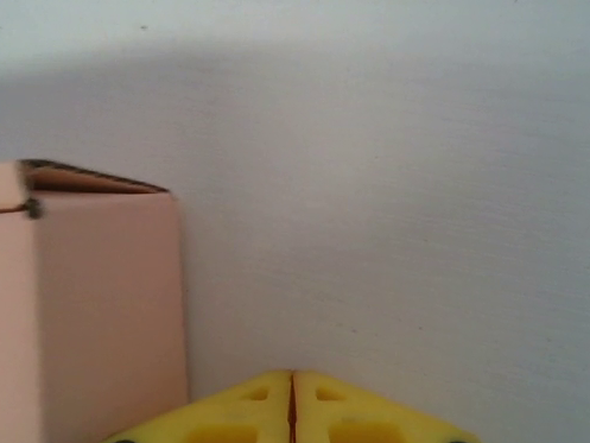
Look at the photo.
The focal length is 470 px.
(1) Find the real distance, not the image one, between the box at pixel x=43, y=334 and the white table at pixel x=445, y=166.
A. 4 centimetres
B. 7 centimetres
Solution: B
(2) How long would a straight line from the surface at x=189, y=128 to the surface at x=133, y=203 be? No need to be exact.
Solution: 3 centimetres
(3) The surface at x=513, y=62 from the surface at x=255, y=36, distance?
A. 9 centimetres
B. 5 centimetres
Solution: B
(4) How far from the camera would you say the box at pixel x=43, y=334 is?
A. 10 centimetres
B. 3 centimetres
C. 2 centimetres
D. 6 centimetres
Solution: D
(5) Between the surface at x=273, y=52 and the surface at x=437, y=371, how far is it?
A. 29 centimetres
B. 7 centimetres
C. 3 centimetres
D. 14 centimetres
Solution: B
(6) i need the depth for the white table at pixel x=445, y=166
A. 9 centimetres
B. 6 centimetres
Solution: A
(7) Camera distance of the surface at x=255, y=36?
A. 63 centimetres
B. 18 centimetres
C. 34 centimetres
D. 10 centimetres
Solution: D
